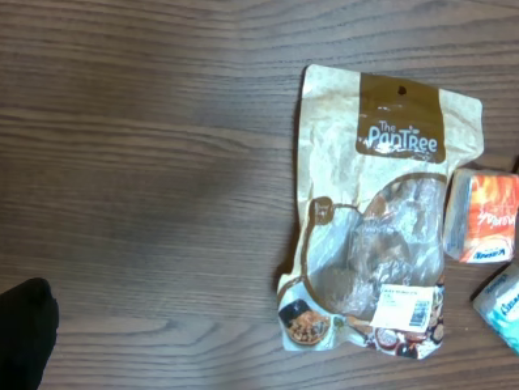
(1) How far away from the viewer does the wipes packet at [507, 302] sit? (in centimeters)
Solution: 35.6
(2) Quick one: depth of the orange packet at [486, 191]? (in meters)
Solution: 0.334
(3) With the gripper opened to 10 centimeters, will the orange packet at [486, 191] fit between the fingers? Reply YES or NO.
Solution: YES
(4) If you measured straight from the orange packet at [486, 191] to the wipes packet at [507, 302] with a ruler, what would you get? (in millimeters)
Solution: 103
